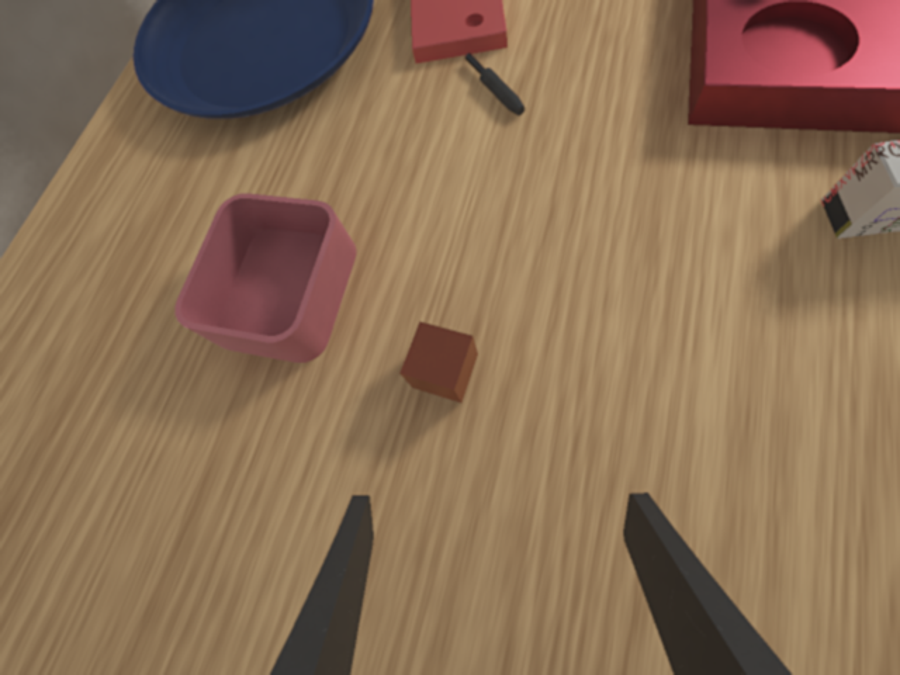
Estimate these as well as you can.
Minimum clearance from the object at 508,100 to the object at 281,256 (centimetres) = 10.2 cm
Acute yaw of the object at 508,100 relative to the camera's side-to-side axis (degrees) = 58 deg
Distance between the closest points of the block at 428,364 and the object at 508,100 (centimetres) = 12.3 cm
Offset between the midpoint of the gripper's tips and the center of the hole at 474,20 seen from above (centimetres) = 24.7 cm
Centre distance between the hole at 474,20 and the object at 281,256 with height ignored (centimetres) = 17.5 cm
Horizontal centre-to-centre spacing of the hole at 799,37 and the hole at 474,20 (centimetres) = 15.0 cm
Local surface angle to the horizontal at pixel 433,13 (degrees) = 0 deg
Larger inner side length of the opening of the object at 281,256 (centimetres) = 6.0 cm
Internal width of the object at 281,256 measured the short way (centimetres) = 5.2 cm
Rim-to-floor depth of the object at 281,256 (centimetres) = 2.4 cm
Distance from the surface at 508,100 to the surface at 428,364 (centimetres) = 14.4 cm
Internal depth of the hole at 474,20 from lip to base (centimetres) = 0.4 cm
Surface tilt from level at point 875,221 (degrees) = 90 deg
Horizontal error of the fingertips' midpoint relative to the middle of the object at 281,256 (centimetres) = 13.8 cm
